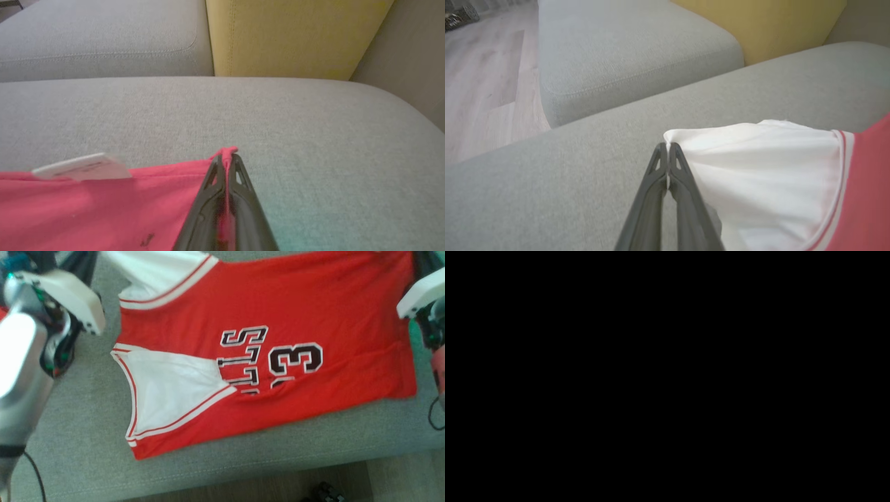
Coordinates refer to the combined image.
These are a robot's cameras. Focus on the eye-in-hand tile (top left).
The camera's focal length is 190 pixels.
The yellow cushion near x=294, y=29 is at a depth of 34.0 centimeters.
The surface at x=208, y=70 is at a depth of 47.1 centimeters.
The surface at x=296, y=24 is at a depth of 33.3 centimeters.
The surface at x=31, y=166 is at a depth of 14.4 centimeters.
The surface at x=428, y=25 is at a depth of 28.9 centimeters.
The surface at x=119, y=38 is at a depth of 41.0 centimeters.
